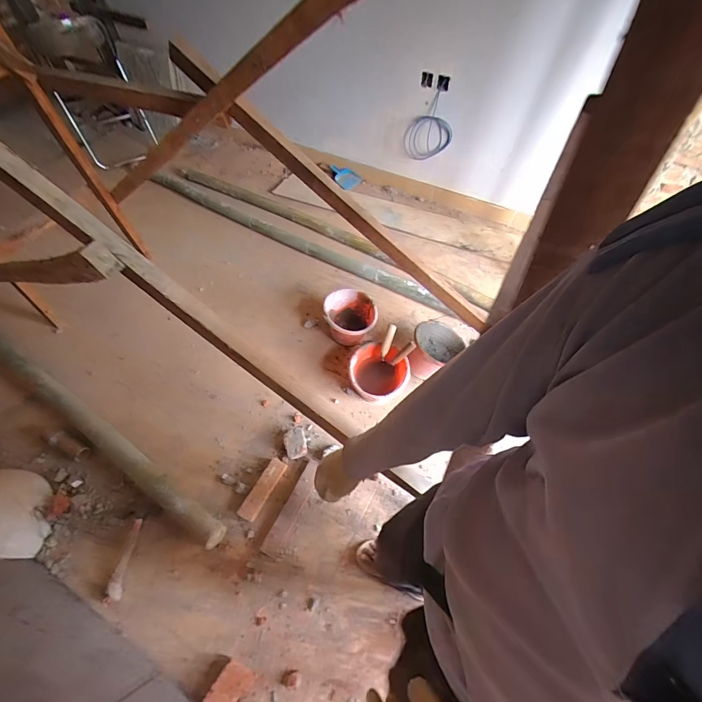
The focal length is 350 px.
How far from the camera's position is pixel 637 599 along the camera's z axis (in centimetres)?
15.6

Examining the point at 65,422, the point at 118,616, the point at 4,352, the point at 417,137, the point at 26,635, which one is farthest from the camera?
the point at 417,137

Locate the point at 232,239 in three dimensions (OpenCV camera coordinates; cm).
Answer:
(-66.0, -61.6, 194.7)

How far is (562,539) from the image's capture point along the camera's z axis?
0.193m

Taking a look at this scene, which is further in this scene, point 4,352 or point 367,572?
point 4,352

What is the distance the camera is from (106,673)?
87.2cm

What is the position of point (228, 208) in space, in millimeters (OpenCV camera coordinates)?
(-712, -827, 2041)

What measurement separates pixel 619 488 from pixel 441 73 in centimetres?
199.2

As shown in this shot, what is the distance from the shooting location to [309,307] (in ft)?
5.545

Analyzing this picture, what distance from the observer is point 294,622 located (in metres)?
1.050

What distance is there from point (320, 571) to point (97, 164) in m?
2.656

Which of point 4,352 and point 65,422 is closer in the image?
point 65,422

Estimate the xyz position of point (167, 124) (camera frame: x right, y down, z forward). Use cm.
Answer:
(-116.7, -143.6, 222.6)

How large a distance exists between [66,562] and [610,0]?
2.597m

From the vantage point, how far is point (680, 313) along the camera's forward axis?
0.507ft

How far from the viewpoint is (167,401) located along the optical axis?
142.3 centimetres

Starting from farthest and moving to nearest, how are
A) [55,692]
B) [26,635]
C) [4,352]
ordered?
1. [4,352]
2. [26,635]
3. [55,692]

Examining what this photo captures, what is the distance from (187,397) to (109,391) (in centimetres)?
30.8

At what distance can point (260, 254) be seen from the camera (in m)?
1.876

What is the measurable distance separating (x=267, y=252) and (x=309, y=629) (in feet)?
5.341

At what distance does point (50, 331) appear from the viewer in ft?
5.185

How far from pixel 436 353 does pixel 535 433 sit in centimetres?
133.1
